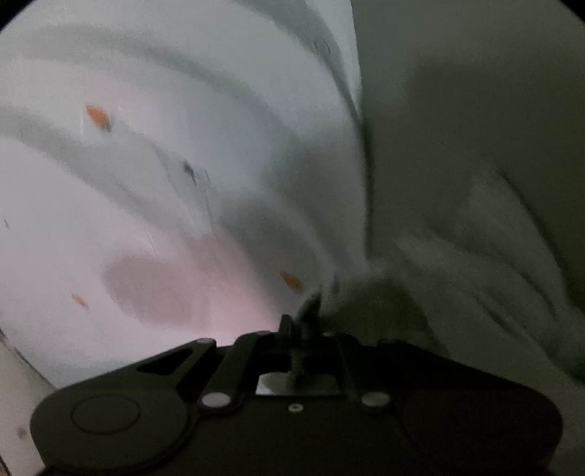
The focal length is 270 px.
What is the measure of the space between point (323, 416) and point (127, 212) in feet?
1.609

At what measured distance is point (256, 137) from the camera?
0.375 meters

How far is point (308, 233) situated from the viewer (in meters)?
0.482

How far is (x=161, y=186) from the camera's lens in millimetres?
399

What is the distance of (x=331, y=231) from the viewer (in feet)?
1.591

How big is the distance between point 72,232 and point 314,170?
0.501 metres

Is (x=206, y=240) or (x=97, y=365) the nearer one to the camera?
(x=206, y=240)

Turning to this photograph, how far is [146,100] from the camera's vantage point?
31.7 cm

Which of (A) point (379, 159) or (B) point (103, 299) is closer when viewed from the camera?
(A) point (379, 159)

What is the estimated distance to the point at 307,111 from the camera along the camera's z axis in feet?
1.178

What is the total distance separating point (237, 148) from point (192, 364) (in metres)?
0.368

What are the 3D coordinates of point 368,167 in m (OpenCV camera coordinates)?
(0.112, -0.138, 0.408)

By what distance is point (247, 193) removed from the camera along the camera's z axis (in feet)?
1.398

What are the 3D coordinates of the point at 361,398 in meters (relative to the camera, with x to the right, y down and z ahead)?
(0.015, 0.033, 0.055)

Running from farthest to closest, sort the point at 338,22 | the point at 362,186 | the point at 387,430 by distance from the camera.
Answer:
the point at 362,186 → the point at 338,22 → the point at 387,430

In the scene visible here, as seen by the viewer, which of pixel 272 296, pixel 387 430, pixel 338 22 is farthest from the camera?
pixel 272 296

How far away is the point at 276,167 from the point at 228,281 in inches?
9.52

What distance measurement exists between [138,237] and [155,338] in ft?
0.962

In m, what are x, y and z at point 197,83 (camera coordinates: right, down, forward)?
(-0.143, -0.243, 0.315)

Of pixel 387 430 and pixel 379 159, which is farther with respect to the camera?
pixel 379 159

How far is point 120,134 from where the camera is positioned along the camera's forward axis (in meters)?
0.340

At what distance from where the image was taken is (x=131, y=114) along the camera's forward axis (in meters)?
0.324

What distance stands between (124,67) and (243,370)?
45.3 centimetres
